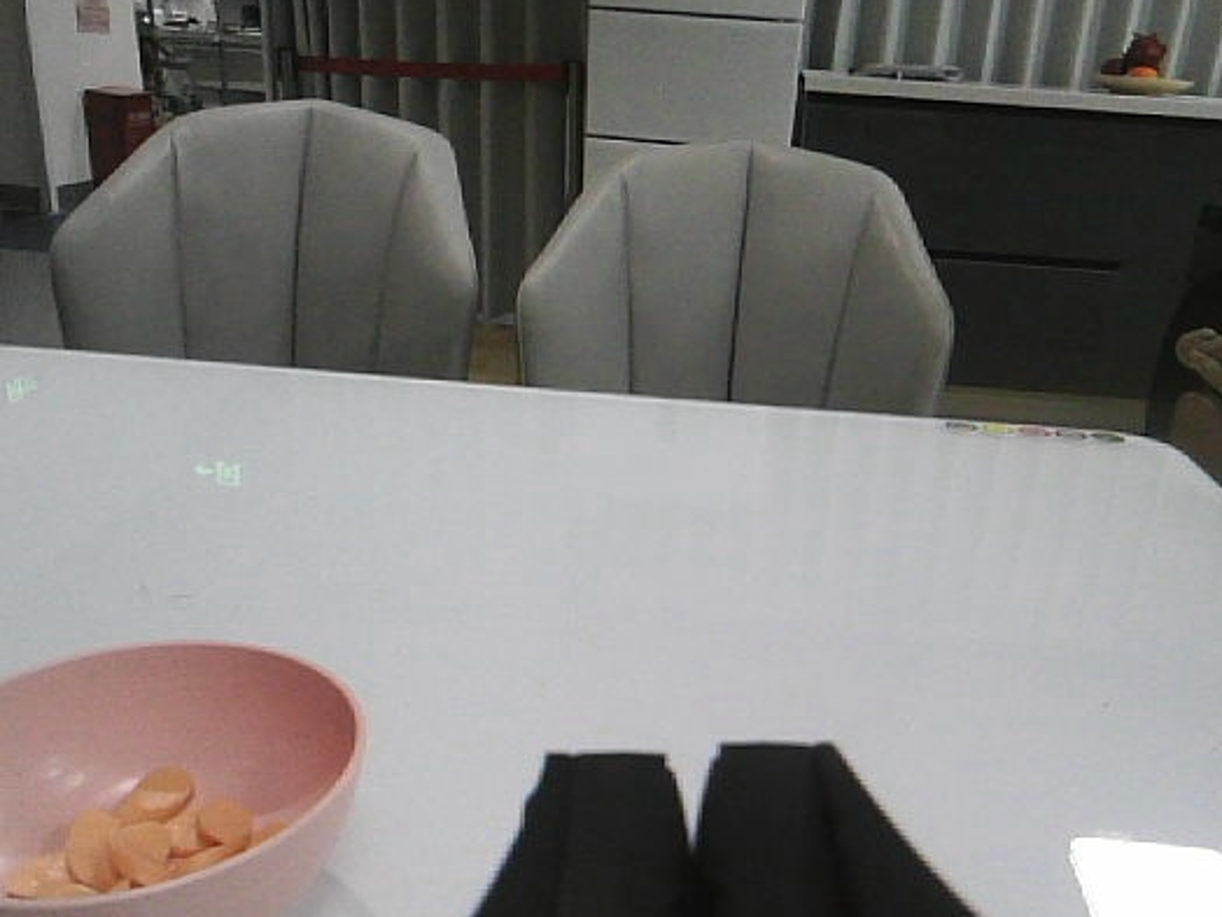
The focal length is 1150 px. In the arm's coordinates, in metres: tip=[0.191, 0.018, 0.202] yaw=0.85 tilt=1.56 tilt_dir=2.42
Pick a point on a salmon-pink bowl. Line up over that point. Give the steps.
Salmon-pink bowl: pixel (52, 745)
Where the gripper would land: (694, 837)
Offset right in the image ~ -0.200 m
Offset up in the image ~ 0.223 m
Image right, in the arm's axes = (cos(yaw), sin(yaw)) = (cos(0.85), sin(0.85)) = (0.660, 0.751)
Image up, in the arm's axes = (-sin(yaw), cos(yaw)) = (-0.751, 0.660)
Move = offset right * image right + offset up * image up = -0.200 * (0.660, 0.751) + 0.223 * (-0.751, 0.660) = (-0.299, -0.003) m
Target = tip + move = (0.191, 0.018) + (-0.299, -0.003) = (-0.108, 0.015) m
Distance to move = sqrt((-0.299)**2 + (-0.003)**2) = 0.299 m
Lined up already (within 0.02 m)? 0.299 >= 0.02, so no
